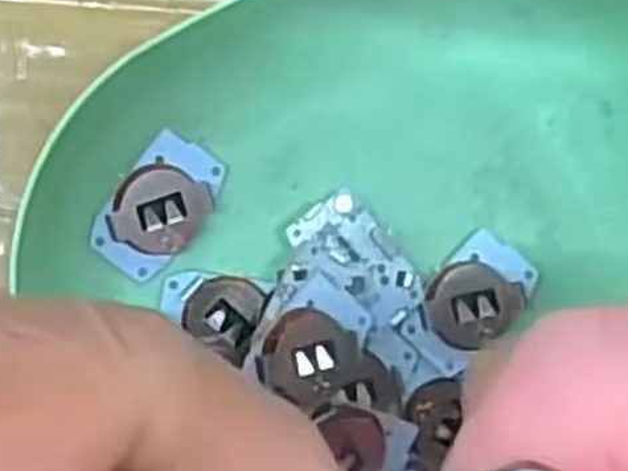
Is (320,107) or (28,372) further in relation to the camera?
(320,107)

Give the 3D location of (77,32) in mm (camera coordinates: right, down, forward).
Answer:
(-49, -42, 207)

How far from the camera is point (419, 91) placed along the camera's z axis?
0.22 metres

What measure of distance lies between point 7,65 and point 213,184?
49mm

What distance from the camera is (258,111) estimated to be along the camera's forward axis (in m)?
0.21

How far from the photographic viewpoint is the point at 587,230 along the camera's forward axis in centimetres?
23.0

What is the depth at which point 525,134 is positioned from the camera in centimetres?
22.7

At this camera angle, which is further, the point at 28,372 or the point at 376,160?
the point at 376,160

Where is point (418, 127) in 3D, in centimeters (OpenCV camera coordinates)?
(2.2, -2.3, 22.3)

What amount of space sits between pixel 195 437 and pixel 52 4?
119 millimetres

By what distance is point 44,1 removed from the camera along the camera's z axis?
0.20 metres

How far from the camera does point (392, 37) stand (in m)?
0.22

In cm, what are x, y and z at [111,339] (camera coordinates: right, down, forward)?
(-2.3, 1.2, 11.3)

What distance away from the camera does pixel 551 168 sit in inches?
9.00

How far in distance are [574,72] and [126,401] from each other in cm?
14.4

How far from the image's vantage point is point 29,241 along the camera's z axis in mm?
178

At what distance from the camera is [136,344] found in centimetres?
11.5

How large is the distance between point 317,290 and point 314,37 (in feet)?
0.18

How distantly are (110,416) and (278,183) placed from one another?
0.358ft
